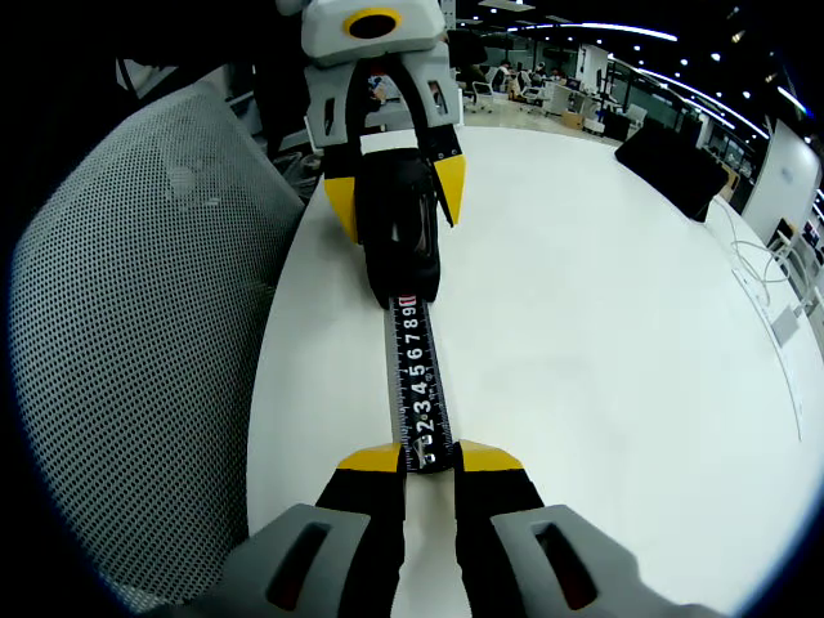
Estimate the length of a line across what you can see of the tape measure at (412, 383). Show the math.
Physical size ≈ 2.2 cm
Endpoints: (396, 387), (439, 379)
Size in pixels = √((439 - 396)² + (387 - 379)²) = 44 px
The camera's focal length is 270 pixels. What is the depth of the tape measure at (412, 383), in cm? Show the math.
Distance = focal length × physical size / size in pixels = 270 × 2.2 / 44 = 13.5 cm
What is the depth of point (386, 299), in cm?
17.0
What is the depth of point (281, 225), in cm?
24.0
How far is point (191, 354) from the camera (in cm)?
12.9
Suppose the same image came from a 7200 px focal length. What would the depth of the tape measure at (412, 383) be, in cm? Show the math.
Distance = focal length × physical size / size in pixels = 7200 × 2.2 / 44 = 360.0 cm
